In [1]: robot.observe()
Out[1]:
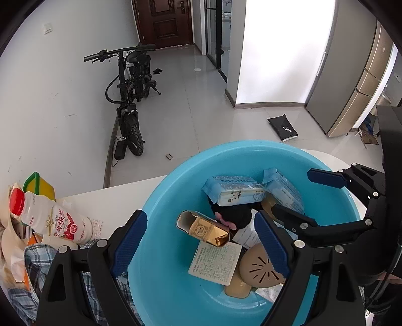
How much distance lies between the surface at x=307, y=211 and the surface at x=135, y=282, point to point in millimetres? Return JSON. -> {"value_mm": 249}
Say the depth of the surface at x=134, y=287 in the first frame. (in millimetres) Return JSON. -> {"value_mm": 117}
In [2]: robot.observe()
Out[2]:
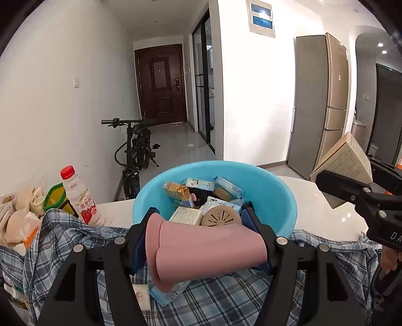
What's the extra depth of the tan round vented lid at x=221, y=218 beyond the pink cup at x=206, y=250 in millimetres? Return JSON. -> {"value_mm": 220}
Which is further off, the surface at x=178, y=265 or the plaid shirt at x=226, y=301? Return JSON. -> {"value": "plaid shirt at x=226, y=301"}
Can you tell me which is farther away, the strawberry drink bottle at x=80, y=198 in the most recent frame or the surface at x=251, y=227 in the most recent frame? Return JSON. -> {"value": "strawberry drink bottle at x=80, y=198 in the most recent frame"}
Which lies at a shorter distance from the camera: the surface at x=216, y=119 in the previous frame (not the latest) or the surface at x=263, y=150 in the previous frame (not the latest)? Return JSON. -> {"value": "surface at x=263, y=150 in the previous frame (not the latest)"}
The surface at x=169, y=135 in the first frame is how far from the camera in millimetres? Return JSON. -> {"value_mm": 1404}
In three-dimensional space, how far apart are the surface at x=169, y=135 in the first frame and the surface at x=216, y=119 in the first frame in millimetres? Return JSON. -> {"value_mm": 483}
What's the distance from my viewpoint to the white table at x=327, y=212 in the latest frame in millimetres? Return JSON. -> {"value_mm": 322}
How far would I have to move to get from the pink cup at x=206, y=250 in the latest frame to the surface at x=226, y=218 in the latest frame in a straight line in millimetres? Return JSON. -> {"value_mm": 230}
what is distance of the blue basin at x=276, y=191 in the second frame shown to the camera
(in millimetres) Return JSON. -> {"value_mm": 300}
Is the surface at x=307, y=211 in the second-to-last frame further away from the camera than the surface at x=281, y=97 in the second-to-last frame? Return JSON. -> {"value": false}
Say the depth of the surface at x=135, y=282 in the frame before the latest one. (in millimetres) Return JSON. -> {"value_mm": 120}
